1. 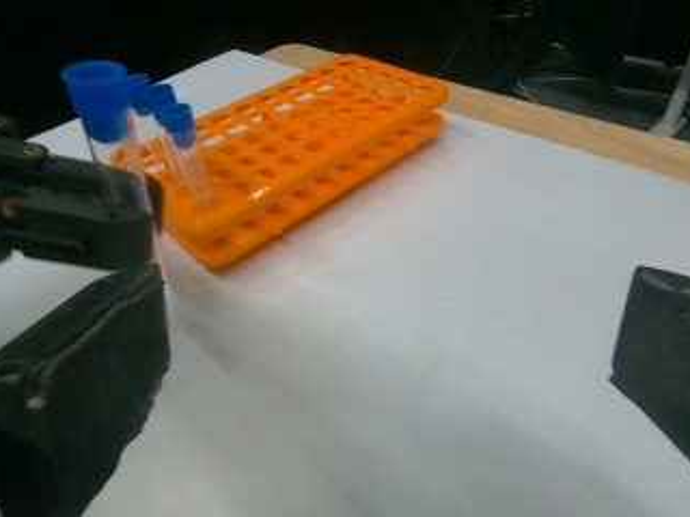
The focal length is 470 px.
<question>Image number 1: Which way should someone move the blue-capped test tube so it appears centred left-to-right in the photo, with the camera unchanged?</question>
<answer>right</answer>
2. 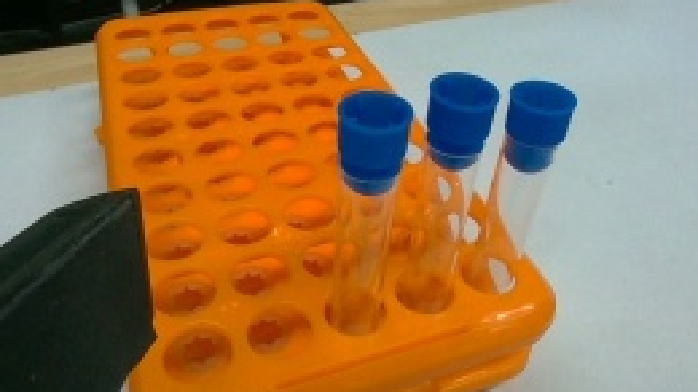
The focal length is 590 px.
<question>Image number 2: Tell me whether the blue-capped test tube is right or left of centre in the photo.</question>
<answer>right</answer>
